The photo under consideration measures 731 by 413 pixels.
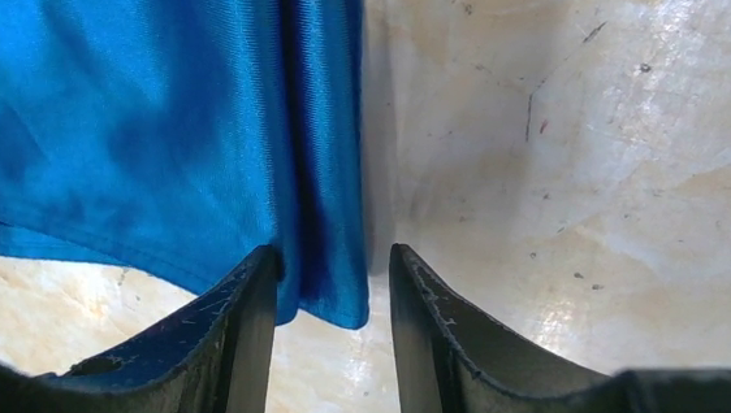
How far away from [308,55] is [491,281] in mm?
80

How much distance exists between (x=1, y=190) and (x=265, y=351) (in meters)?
0.133

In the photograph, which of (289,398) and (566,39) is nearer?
(566,39)

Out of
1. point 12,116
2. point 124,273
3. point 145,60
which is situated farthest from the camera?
point 124,273

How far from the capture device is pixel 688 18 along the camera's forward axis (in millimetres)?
112

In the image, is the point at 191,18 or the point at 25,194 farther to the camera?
the point at 25,194

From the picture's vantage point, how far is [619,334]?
0.511 ft

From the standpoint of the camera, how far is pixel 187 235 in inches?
6.91

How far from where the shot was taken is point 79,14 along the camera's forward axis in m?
0.144

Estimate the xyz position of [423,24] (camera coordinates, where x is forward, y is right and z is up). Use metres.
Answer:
(0.127, 0.013, 0.042)

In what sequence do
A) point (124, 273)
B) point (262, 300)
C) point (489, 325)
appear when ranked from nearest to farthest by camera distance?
point (489, 325) < point (262, 300) < point (124, 273)

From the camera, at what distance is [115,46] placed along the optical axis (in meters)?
0.145

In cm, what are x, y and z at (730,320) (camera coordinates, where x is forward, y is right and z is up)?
(14.4, 9.1, -2.8)

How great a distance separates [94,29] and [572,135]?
0.410 feet

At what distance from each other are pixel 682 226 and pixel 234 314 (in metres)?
0.106

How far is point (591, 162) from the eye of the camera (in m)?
0.133

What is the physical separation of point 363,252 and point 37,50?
0.359 feet

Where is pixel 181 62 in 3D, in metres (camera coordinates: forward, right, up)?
(0.141, -0.047, 0.037)

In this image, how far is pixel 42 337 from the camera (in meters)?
0.240

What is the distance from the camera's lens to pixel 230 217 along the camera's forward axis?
16.3 cm

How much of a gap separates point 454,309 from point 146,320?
0.497ft

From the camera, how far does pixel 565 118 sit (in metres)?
0.129

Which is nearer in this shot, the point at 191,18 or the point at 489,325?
the point at 489,325
